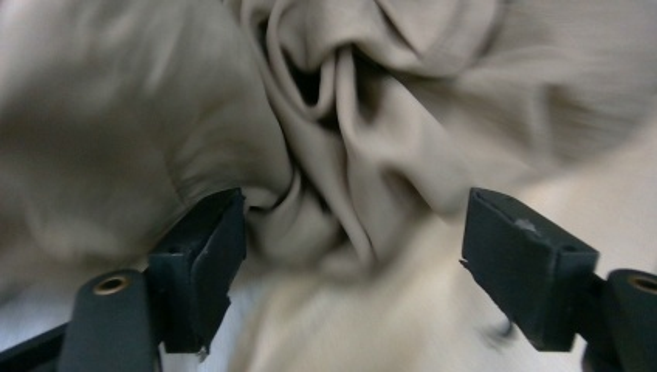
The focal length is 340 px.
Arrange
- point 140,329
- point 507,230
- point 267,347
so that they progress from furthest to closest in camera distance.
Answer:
point 267,347
point 507,230
point 140,329

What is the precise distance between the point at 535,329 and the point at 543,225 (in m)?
0.02

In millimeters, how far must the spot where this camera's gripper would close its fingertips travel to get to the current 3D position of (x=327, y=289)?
31

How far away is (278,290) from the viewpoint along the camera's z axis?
0.383 feet

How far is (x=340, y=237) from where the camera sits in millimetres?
123

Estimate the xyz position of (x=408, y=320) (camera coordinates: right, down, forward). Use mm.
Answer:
(25, 42, 104)

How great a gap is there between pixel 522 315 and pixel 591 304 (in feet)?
0.04

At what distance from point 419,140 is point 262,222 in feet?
0.18

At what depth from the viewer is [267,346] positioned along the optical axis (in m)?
0.11

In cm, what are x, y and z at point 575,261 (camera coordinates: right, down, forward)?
(4.6, 1.4, 6.2)

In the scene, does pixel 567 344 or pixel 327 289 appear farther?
pixel 327 289

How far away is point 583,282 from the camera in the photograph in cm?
6.2

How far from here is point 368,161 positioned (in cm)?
10.2

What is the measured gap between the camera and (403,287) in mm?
112

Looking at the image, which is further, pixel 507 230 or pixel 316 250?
pixel 316 250

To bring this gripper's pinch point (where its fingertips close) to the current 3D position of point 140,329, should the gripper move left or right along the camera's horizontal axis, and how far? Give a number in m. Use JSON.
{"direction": "left", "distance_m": 0.038}

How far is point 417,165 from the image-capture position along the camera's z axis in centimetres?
10.2

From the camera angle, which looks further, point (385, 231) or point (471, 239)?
point (385, 231)

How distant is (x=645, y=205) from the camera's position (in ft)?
0.39

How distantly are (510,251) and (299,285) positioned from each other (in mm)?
71

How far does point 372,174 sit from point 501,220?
39 mm

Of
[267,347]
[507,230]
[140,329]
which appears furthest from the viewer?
[267,347]

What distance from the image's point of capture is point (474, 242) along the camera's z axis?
0.289 feet

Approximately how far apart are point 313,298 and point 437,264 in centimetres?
4.4

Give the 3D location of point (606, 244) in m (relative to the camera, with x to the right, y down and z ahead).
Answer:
(0.097, 0.020, 0.116)

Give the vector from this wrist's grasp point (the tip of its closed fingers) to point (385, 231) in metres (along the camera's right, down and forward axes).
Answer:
(0.010, 0.008, 0.004)
